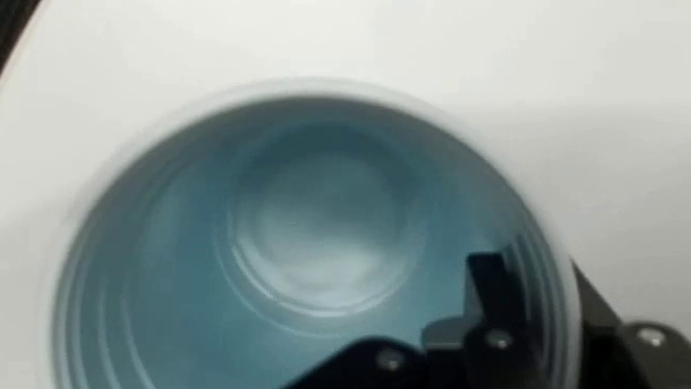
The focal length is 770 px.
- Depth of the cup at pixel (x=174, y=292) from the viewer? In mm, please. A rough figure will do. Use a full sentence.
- From the lens, the cup at pixel (x=174, y=292) is about 196 mm away.
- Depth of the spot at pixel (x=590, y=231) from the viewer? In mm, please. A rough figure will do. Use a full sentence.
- From the lens, the spot at pixel (x=590, y=231) is about 256 mm away.
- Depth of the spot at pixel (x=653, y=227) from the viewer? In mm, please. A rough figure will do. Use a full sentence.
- From the lens, the spot at pixel (x=653, y=227) is about 256 mm away.
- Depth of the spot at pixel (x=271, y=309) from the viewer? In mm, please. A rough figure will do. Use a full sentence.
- From the lens, the spot at pixel (x=271, y=309) is about 221 mm away.
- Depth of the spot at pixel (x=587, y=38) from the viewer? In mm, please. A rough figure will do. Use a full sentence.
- From the lens, the spot at pixel (x=587, y=38) is about 245 mm away.
